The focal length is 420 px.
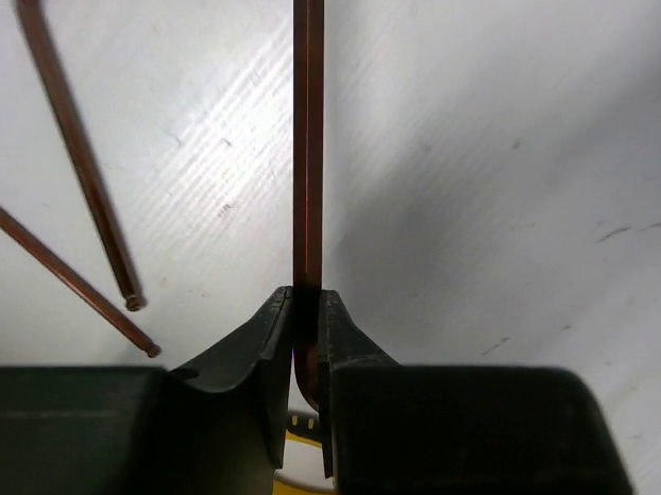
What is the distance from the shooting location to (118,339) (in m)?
0.217

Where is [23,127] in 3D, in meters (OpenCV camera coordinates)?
(-0.144, -0.056, 0.191)

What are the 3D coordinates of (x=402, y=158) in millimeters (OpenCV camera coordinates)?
(33, -41, 195)

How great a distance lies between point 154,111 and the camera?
0.622 ft

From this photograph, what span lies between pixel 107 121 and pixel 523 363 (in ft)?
0.798

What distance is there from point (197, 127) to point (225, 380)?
0.151m

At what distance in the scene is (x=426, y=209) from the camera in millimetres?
200

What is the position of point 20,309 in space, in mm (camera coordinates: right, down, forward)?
(-163, 33, 213)

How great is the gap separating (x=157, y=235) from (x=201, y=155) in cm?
4.6

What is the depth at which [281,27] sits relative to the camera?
0.181 metres

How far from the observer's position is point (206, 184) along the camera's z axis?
0.648ft

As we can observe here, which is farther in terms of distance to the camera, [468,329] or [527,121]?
[468,329]

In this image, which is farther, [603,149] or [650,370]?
[650,370]

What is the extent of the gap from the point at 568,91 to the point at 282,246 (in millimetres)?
148

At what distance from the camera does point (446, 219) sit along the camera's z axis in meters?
0.201

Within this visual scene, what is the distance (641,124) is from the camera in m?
0.190

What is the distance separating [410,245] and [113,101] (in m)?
0.155

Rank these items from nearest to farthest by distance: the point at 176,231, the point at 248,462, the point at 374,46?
the point at 248,462 < the point at 374,46 < the point at 176,231

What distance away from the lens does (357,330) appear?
0.335ft

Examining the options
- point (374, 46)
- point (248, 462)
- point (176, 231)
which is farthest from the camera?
point (176, 231)

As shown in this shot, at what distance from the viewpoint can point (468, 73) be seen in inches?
7.30

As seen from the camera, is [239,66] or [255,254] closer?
[239,66]

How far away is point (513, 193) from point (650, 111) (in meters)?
0.068
